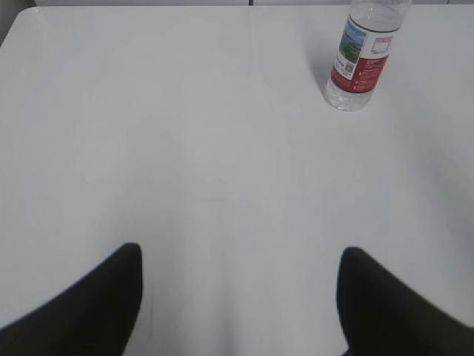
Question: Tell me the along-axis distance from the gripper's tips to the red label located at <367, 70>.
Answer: 351 mm

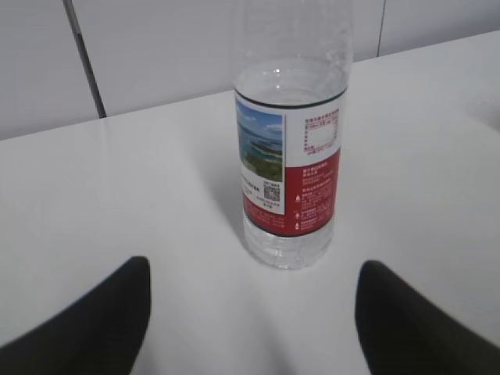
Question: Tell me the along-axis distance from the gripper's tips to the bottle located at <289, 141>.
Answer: 86 mm

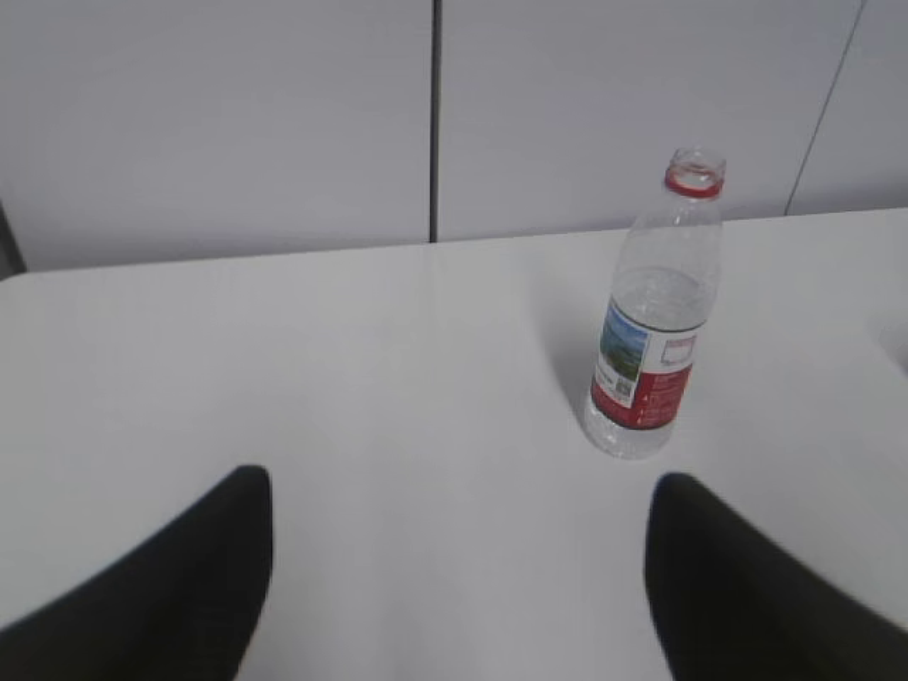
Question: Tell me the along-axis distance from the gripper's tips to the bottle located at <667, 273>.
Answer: 284 mm

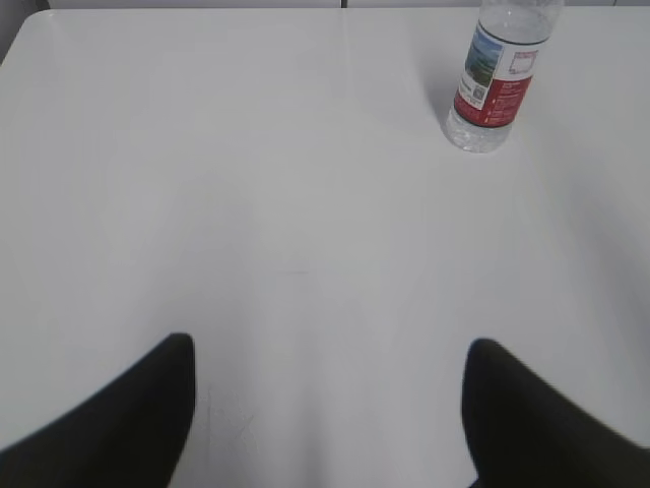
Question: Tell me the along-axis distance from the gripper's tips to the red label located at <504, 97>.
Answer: 351 mm

